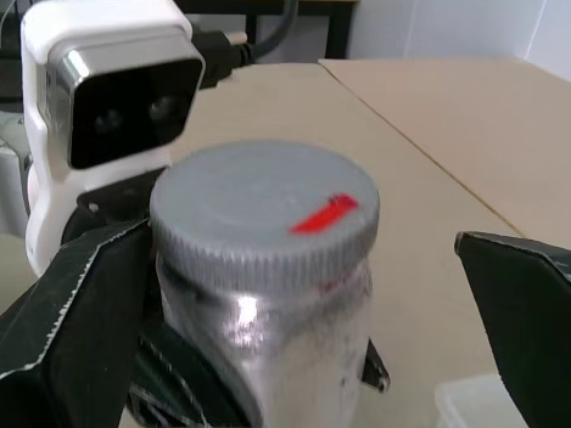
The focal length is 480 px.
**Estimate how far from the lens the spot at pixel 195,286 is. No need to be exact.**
Around 3 in

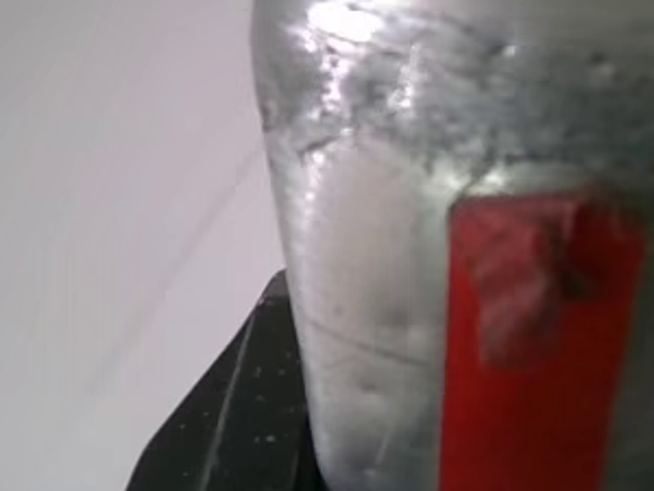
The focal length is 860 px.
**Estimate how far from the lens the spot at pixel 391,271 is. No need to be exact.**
Around 2 in

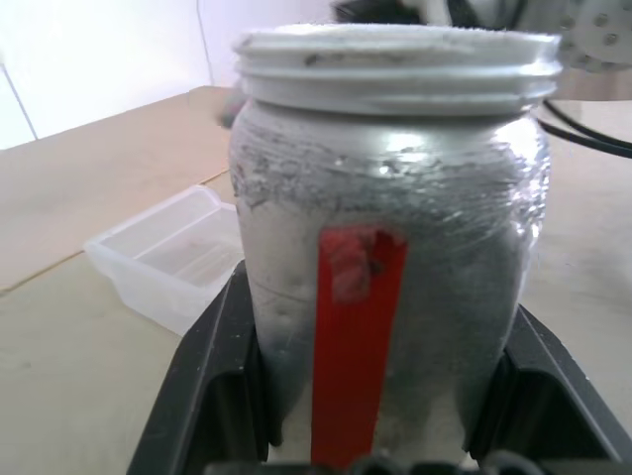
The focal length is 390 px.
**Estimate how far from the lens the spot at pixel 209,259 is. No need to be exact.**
Around 10 in

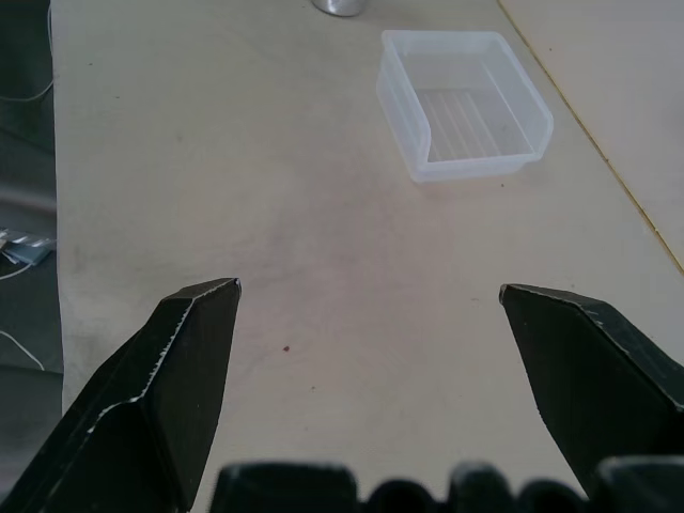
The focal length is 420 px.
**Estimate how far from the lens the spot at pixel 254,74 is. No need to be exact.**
Around 12 in

